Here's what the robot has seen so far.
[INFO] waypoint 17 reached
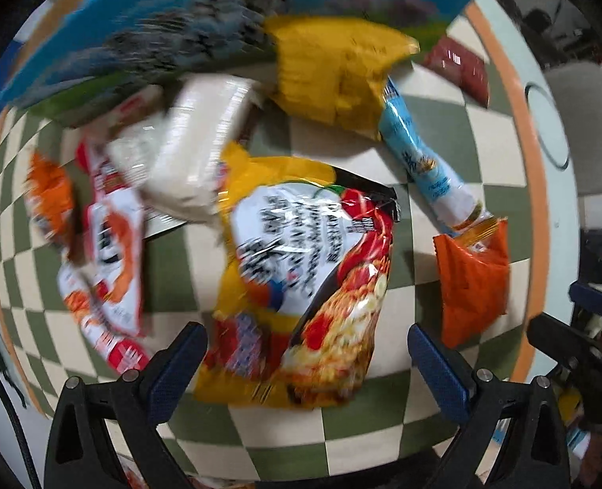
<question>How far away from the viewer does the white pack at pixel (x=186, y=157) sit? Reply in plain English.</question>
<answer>The depth at the white pack at pixel (x=186, y=157) is 145 mm.</answer>
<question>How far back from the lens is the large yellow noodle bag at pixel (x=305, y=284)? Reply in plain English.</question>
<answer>The camera is separated from the large yellow noodle bag at pixel (x=305, y=284) by 145 mm.</answer>
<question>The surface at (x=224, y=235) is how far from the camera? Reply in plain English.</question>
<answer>The surface at (x=224, y=235) appears at a camera distance of 156 mm.</answer>
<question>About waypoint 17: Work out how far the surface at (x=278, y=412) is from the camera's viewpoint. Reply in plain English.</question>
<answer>The depth at the surface at (x=278, y=412) is 176 mm.</answer>
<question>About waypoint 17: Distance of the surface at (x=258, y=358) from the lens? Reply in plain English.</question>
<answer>The camera sees the surface at (x=258, y=358) at a depth of 153 mm.</answer>
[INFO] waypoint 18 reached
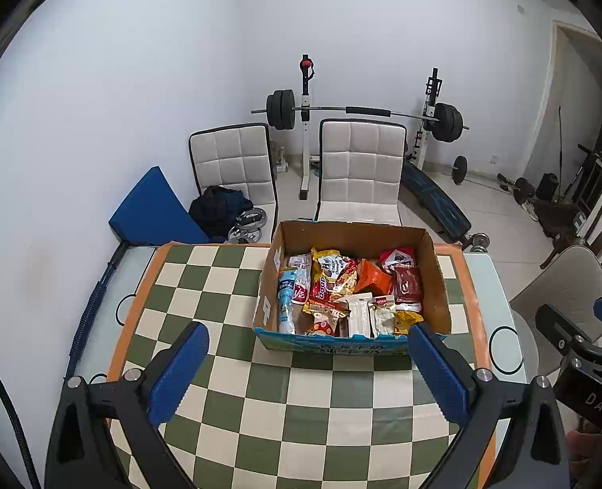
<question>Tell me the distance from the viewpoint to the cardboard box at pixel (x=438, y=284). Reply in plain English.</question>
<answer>The cardboard box at pixel (x=438, y=284) has a depth from the camera of 414 mm.</answer>
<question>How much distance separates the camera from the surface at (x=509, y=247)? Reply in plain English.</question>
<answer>From the lens, the surface at (x=509, y=247) is about 1478 mm away.</answer>
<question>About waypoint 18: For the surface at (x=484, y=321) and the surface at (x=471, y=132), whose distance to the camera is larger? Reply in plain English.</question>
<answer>When the surface at (x=484, y=321) and the surface at (x=471, y=132) are compared by camera distance, the farther is the surface at (x=471, y=132).</answer>
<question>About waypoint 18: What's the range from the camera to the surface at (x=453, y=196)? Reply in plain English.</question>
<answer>Measured from the camera, the surface at (x=453, y=196) is 1920 mm away.</answer>
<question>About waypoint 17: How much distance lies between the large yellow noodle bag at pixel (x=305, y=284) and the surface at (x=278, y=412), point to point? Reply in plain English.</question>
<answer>Straight-line distance, the large yellow noodle bag at pixel (x=305, y=284) to the surface at (x=278, y=412): 128 mm.</answer>
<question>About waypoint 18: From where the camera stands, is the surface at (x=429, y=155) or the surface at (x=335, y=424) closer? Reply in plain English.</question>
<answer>Of the surface at (x=335, y=424) and the surface at (x=429, y=155), the one nearer the lens is the surface at (x=335, y=424).</answer>
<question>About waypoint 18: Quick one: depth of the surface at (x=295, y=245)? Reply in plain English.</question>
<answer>The surface at (x=295, y=245) lies at roughly 575 mm from the camera.</answer>
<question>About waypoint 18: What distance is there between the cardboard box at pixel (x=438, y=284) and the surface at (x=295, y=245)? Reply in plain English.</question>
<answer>Between the cardboard box at pixel (x=438, y=284) and the surface at (x=295, y=245), the distance is 331 mm.</answer>
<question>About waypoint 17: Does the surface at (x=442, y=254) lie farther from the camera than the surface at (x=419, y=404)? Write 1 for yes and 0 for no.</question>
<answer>0</answer>
